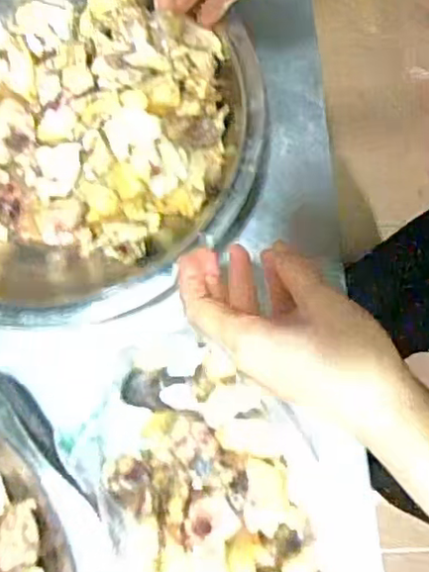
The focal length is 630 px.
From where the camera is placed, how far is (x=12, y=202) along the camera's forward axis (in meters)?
0.552

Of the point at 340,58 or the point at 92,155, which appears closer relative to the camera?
the point at 92,155

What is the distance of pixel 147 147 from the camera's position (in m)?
0.516

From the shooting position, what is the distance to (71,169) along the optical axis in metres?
0.554

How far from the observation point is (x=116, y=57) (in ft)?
1.659

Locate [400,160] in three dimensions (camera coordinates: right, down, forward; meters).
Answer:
(0.451, -0.306, 1.470)

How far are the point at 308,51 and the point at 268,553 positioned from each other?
446 mm

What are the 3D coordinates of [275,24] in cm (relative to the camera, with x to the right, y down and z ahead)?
(6.0, -25.9, 59.0)

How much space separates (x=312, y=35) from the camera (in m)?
0.601

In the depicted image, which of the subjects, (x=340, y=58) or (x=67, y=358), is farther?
(x=340, y=58)

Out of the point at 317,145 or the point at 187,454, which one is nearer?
the point at 187,454

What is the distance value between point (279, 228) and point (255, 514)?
0.238 metres

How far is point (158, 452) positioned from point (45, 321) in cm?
14.0

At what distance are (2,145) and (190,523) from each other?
13.66 inches

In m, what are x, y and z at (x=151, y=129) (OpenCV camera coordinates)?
(-0.052, -0.133, 0.519)

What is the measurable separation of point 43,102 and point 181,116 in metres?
0.145

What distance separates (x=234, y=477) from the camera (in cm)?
50.2

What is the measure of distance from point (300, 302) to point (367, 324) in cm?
3.7

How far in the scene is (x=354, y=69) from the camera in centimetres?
150.3

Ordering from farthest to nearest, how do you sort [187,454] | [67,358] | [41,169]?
[67,358], [41,169], [187,454]

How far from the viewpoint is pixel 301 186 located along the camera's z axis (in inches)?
22.51

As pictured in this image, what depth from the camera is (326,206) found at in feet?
1.899

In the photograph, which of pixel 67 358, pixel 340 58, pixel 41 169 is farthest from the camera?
pixel 340 58
